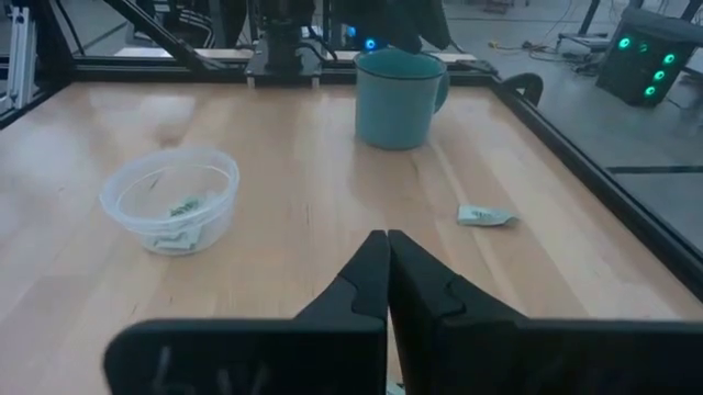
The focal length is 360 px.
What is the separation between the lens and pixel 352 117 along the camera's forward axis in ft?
1.70

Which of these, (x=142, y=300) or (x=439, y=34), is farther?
(x=439, y=34)

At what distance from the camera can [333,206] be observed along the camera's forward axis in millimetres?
360

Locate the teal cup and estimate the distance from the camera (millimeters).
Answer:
(401, 99), 407 millimeters

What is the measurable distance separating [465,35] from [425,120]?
12.392 ft

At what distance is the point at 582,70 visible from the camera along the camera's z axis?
334.6 centimetres

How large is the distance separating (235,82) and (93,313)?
44.9cm

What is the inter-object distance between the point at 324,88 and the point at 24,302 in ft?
1.56

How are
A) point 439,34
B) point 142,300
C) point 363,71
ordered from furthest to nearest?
point 363,71 → point 439,34 → point 142,300

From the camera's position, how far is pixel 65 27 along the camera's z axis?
559mm

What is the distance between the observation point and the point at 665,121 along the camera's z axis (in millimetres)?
2571

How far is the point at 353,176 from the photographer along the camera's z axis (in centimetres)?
40.3

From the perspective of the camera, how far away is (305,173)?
40.3cm

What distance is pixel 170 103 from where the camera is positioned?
1.753 feet

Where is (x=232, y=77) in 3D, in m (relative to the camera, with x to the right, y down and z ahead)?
(-0.199, -0.203, 0.601)

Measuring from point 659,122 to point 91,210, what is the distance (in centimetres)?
337.1

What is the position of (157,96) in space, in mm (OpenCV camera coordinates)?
(-300, -159, 554)

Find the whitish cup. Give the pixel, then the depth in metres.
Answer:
(170,200), 0.343 metres

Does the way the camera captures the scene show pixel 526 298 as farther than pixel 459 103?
No
